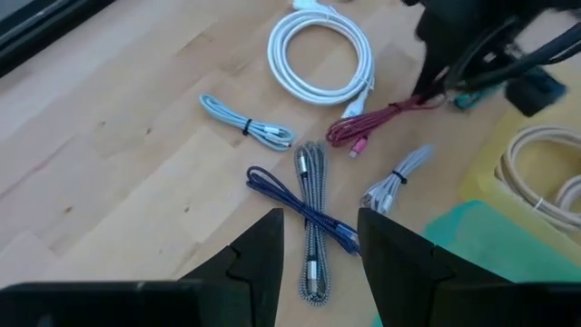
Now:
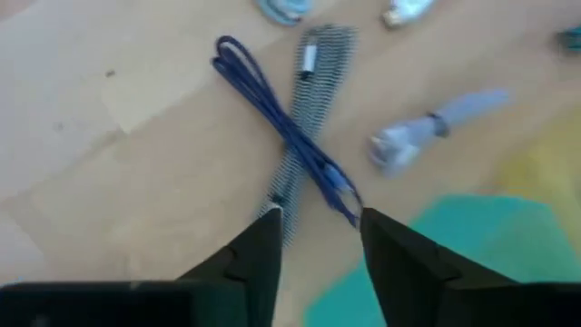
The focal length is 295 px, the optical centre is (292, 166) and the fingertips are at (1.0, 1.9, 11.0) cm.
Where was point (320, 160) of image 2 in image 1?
[331, 223]
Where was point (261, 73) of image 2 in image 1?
[278, 181]
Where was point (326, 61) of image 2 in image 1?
[313, 162]
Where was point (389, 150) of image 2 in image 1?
[375, 203]
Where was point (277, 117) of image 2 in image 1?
[296, 204]
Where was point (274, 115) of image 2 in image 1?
[294, 204]
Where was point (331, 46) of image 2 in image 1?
[313, 153]
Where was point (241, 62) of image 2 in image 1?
[264, 179]
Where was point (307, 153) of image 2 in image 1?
[321, 220]
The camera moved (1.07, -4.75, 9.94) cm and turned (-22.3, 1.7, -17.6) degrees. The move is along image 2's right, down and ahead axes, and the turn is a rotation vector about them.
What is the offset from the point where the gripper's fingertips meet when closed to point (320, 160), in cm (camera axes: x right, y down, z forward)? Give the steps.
Same point in image 1: (331, 223)
Lens distortion: small
Corrected for the turn = (331, 223) rotated by (22.3, -1.7, 17.6) degrees = (321, 116)
Parallax in y = 116 − 160 = -44 px
Pixels from centre = 116 − 166 = -50 px
Depth = (focal length × move down − pixels from centre × move ahead) / parallax = (295 × (-4.75) − (-50) × 9.94) / (-44) = (-1401.25 − (-497)) / (-44) = -904.25 / (-44) = 20.6 cm
Right of the camera = (x − centre x) × depth / focal length = (320 − 292) × 20.6 / 295 = 2.0 cm
Down from the camera = (y − centre y) × depth / focal length = (160 − 166) × 20.6 / 295 = -0.4 cm
From the fingertips = (right, down, depth) − fingertips = (2.0, -0.4, 20.6) − (1.0, 1.9, 11.0) = (1.0, -2.3, 9.6) cm
Would closing now pinch that exact spot? no
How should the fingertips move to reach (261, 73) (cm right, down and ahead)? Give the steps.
Same point in image 1: (278, 181)
Lens distortion: small
Corrected for the turn = (278, 181) rotated by (22.3, -1.7, 17.6) degrees = (282, 57)
Parallax in x = 282 − 261 = 21 px
Pixels from centre = 282 − 292 = -10 px
Depth = (focal length × move right − pixels from centre × move ahead) / parallax = (295 × 1.07 − (-10) × 9.94) / 21 = (315.65 − (-99.4)) / 21 = 415.05 / 21 = 19.8 cm
Right of the camera = (x − centre x) × depth / focal length = (261 − 292) × 19.8 / 295 = -2.1 cm
Down from the camera = (y − centre y) × depth / focal length = (73 − 166) × 19.8 / 295 = -6.2 cm
From the fingertips = (right, down, depth) − fingertips = (-2.1, -6.2, 19.8) − (1.0, 1.9, 11.0) = (-3.1, -8.1, 8.8) cm
Would closing now pinch that exact spot? no
